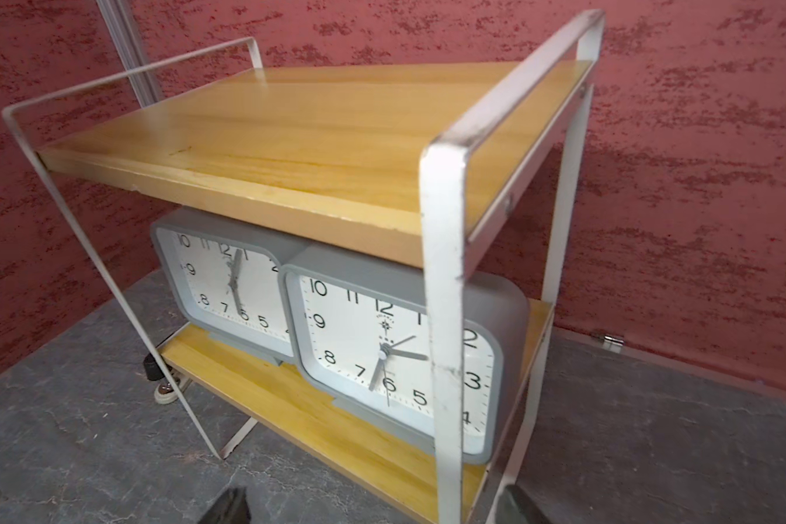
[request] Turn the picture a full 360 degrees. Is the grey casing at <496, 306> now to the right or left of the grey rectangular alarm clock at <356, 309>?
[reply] right
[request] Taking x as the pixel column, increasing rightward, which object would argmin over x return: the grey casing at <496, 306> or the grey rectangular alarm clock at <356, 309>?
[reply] the grey rectangular alarm clock
